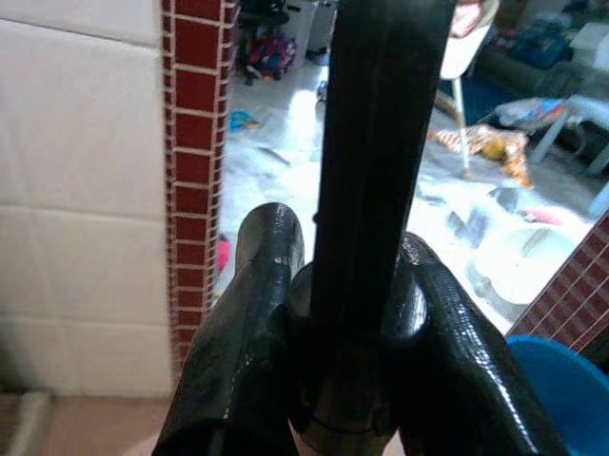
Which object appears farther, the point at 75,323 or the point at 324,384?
the point at 75,323

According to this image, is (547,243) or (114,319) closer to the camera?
(114,319)

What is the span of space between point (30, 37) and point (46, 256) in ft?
1.028

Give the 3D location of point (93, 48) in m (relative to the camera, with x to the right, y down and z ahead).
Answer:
(-0.220, -0.185, 0.398)

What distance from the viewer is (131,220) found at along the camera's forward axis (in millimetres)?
536

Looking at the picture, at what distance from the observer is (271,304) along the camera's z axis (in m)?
0.064

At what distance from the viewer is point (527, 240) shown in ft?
4.504

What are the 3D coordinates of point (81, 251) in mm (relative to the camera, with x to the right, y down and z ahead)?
(-331, 36, 567)

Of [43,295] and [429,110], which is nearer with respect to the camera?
[429,110]

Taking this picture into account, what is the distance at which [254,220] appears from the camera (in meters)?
0.100

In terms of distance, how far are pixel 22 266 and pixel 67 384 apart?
1.097 ft

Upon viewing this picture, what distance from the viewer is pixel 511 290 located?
4.085 ft

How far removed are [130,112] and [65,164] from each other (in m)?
0.119

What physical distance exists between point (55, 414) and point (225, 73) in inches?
30.43

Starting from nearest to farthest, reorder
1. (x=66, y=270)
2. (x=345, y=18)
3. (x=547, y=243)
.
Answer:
(x=345, y=18)
(x=66, y=270)
(x=547, y=243)

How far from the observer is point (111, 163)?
48.1 cm

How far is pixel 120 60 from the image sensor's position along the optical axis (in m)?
0.405

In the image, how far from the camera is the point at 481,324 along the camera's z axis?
0.205ft

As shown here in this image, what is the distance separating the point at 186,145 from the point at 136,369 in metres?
0.514

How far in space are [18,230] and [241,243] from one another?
1.925ft

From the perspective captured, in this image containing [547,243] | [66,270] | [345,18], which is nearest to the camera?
[345,18]

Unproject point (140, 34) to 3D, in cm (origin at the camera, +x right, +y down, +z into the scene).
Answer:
(-16.9, -19.6, 39.0)

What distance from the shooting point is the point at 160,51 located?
400mm
